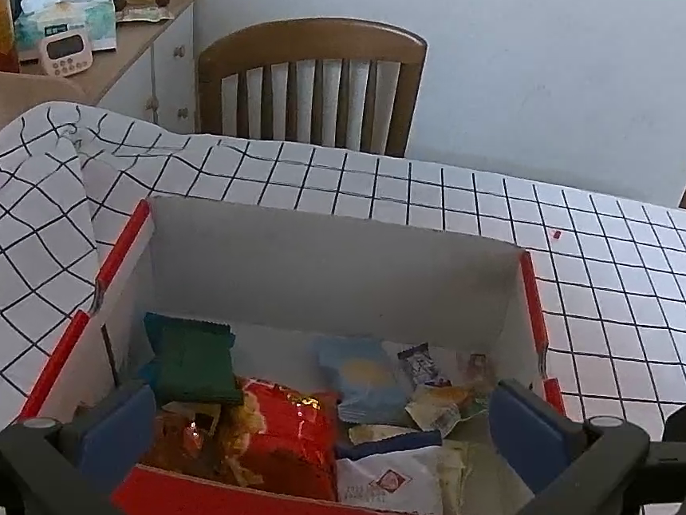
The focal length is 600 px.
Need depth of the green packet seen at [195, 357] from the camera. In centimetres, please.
Maybe 37.0 centimetres.
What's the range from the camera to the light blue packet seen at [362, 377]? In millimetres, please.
414 millimetres.
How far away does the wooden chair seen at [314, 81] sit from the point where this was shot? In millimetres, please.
About 1110 millimetres from the camera.
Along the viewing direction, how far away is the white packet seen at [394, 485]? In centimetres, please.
Depth: 32.3 centimetres.
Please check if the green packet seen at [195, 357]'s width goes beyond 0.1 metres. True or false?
False
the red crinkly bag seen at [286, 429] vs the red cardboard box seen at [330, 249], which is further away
I'd go with the red cardboard box.
